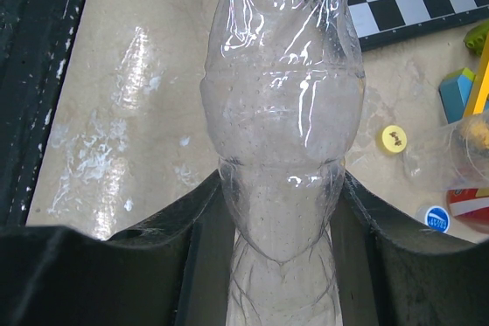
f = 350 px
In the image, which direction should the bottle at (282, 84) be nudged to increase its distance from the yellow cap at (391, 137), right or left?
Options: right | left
left
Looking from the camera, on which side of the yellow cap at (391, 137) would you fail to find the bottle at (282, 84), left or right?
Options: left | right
right
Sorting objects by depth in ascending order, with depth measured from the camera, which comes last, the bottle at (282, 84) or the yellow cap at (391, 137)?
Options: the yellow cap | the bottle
the yellow cap
